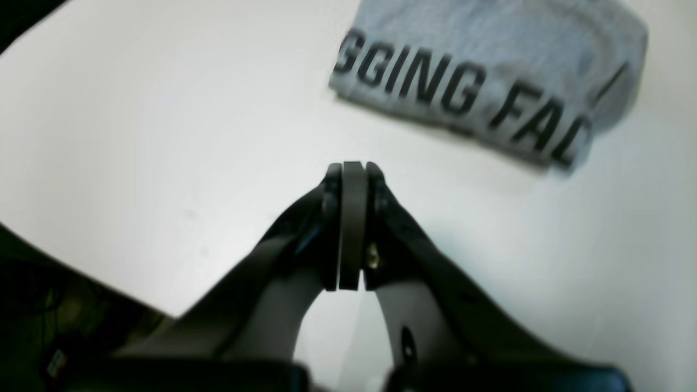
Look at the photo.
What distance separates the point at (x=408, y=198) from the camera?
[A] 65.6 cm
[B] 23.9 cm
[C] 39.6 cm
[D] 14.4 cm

B

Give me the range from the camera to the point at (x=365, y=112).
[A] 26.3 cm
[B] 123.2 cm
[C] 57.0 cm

A

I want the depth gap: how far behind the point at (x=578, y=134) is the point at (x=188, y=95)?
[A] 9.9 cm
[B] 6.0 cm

B

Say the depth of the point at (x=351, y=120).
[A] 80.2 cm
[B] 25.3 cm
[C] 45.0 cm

B

